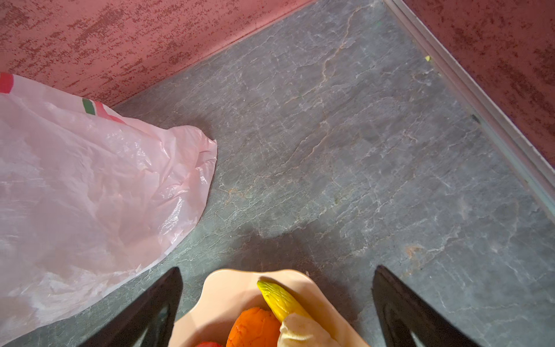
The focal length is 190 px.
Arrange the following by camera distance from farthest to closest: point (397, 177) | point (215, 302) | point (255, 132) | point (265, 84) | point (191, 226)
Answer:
point (265, 84)
point (255, 132)
point (191, 226)
point (397, 177)
point (215, 302)

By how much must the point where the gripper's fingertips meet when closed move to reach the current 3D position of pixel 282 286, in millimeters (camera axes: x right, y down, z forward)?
(10, 68, 115)

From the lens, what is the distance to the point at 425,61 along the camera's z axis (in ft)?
0.974

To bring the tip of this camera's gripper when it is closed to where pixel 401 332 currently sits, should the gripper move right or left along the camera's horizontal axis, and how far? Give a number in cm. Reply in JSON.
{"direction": "right", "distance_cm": 5.3}

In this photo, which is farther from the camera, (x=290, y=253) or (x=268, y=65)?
(x=268, y=65)

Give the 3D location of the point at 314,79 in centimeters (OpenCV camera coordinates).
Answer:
(7.1, -14.6, 34.0)

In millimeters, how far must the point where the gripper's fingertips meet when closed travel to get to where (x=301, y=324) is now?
98

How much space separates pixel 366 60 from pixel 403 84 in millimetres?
71

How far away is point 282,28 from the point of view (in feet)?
1.302

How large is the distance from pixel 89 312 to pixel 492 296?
55.1 cm

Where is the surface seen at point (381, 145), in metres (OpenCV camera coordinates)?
(0.153, -0.030, 0.277)

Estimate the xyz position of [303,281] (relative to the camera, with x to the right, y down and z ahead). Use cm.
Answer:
(2.9, 10.6, 19.5)

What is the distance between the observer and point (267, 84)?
36.4 centimetres

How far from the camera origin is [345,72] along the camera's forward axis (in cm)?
32.8

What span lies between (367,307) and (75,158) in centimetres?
34.3

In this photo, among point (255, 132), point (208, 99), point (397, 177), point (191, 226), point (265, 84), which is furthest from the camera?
point (208, 99)

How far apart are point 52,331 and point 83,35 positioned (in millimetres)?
483

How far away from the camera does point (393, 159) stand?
267 millimetres

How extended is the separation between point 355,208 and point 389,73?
20.9 cm

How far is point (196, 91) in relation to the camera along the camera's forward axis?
408mm

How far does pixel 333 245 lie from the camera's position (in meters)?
0.256

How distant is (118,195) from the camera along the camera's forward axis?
218 mm

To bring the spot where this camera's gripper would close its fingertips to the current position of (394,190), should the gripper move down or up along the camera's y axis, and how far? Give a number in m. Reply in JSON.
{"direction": "up", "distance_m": 0.024}

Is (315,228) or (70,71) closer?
(315,228)

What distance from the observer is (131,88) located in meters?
0.468

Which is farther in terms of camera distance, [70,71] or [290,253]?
[70,71]

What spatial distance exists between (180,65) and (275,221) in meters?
0.400
